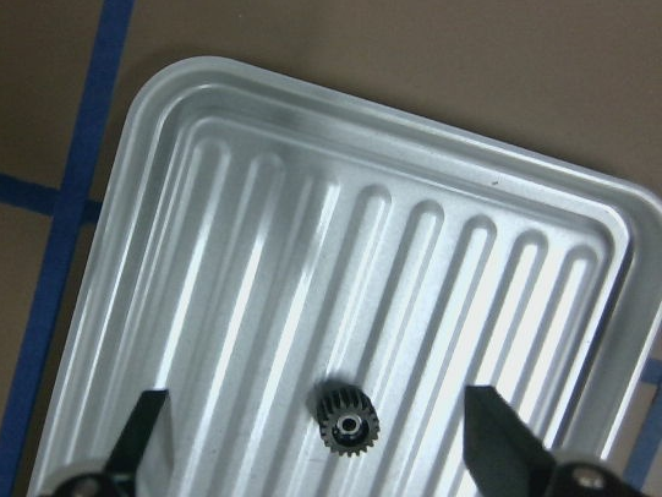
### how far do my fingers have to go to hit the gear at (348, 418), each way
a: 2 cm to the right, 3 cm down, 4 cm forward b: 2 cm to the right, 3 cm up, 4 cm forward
a

